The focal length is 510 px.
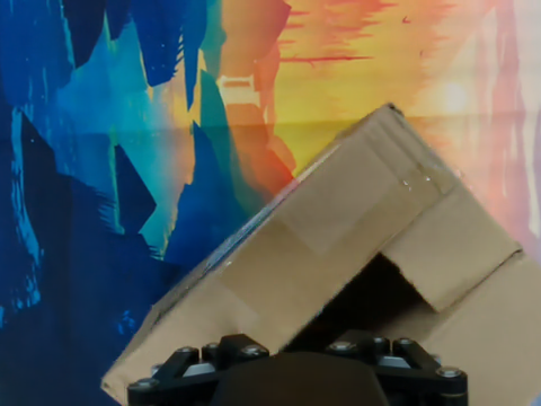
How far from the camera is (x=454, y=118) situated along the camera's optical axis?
40.2cm

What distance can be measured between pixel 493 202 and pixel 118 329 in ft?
1.043

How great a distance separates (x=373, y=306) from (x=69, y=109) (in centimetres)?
27.0

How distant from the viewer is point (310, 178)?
255 mm

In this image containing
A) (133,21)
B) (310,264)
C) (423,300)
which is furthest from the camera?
(133,21)

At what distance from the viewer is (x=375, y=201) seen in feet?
0.842

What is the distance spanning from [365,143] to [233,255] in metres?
0.087

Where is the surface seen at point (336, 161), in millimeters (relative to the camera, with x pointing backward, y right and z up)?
(-254, 33, 21)

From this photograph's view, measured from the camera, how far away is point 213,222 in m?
0.401

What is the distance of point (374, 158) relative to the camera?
255 mm

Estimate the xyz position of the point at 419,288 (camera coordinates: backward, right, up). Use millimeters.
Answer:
(-269, 80, -46)

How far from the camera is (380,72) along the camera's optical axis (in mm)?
395

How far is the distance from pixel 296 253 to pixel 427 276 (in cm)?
7.3

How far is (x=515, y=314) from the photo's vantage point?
268mm

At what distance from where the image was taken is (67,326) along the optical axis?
40.4 centimetres

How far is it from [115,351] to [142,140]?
0.546 feet

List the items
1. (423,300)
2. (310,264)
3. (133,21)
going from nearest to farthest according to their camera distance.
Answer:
(310,264) → (423,300) → (133,21)

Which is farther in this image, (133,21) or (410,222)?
(133,21)

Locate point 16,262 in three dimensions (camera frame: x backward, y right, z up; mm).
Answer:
(-397, -191, -45)

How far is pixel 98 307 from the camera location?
0.404 metres

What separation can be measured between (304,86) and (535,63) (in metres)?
0.188

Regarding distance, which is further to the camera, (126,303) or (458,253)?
(126,303)

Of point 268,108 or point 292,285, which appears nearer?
point 292,285
